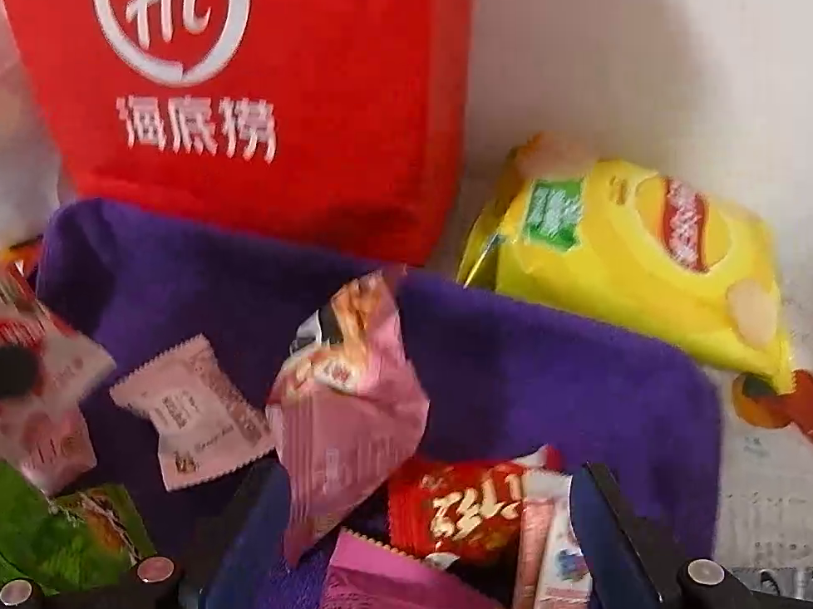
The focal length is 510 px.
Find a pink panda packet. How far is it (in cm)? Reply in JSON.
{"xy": [351, 402], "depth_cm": 15.7}
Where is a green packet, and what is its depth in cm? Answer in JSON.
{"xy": [46, 535], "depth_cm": 11.4}
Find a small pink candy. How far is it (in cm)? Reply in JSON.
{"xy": [193, 411], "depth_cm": 18.9}
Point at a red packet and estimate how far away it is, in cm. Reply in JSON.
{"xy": [463, 510], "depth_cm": 17.1}
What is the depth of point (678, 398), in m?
0.194
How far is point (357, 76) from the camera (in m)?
0.165
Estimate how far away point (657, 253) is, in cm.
23.1
